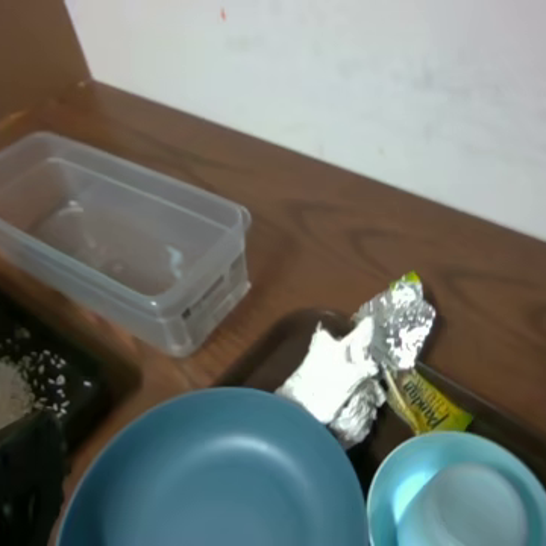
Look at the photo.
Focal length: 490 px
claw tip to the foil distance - 0.352 metres.
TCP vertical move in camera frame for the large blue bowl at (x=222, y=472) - Down.
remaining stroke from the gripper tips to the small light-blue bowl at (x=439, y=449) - 0.192 metres.
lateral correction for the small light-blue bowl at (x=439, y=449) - Right.
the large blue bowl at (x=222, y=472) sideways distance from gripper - Left by 0.061 metres.
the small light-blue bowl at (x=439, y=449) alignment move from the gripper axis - Right by 0.099 metres, down by 0.187 metres.
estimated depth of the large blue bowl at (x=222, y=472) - 0.386 metres.
